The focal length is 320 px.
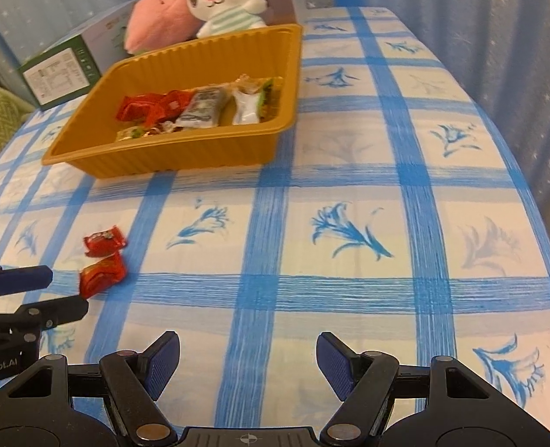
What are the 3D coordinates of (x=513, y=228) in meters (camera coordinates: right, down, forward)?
(0.194, -0.002, 0.213)

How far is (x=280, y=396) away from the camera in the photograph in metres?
0.175

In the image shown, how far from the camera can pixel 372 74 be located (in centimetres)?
37.1

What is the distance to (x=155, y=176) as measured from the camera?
0.323m

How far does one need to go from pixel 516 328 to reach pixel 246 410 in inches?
7.40

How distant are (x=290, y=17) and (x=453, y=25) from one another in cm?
37.5

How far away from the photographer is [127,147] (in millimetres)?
258

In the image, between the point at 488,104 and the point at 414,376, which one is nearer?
the point at 414,376

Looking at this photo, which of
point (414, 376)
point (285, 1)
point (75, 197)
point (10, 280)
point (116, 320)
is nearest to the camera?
point (414, 376)

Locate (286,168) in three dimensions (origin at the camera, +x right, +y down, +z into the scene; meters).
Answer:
(0.011, -0.050, 0.293)

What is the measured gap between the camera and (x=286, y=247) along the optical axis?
0.241 m

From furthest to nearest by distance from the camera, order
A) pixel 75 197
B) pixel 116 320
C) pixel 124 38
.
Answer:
pixel 124 38, pixel 75 197, pixel 116 320

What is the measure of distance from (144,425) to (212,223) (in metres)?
0.221

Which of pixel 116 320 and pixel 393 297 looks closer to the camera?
pixel 393 297

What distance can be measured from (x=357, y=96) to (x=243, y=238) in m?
0.217

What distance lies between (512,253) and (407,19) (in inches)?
23.98

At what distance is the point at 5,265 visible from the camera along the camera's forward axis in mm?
294

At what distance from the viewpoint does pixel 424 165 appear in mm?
268

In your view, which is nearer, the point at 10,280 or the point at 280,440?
the point at 280,440

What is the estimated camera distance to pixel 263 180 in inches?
11.33

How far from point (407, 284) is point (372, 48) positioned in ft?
1.232

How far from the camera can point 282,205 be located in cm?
26.7

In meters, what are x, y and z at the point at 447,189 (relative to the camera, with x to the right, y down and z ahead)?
(0.146, -0.031, 0.247)
